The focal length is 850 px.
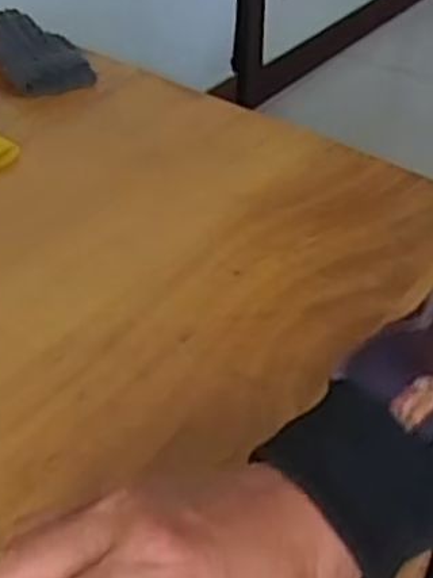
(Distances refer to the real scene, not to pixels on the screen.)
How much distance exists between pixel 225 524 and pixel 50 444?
13.5 centimetres

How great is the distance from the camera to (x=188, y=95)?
0.65 m

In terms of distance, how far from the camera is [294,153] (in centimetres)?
59.1

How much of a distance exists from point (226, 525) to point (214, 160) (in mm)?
331

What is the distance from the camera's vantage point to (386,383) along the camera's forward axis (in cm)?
31.6

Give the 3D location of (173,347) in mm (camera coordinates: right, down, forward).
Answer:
(-23, 30, 444)

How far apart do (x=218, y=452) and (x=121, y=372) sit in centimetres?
6.4

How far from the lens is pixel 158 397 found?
16.51 inches

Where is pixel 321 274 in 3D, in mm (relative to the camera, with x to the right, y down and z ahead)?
(58, -9, 493)

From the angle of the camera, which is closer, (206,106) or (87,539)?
(87,539)

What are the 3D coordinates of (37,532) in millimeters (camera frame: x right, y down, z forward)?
(-61, 82, 291)

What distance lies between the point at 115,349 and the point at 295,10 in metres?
1.32

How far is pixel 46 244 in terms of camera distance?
49.3cm

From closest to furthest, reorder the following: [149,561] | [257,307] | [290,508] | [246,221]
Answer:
[149,561], [290,508], [257,307], [246,221]

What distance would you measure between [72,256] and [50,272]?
0.061 ft

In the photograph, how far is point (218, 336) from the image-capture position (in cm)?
45.1

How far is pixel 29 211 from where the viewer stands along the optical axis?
0.51 meters

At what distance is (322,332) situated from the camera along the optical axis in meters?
0.46

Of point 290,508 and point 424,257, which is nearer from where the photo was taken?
point 290,508

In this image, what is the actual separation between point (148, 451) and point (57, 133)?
273mm

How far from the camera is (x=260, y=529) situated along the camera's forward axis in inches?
11.17

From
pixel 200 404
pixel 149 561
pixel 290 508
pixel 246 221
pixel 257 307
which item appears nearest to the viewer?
pixel 149 561

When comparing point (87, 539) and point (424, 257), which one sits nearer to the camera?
point (87, 539)
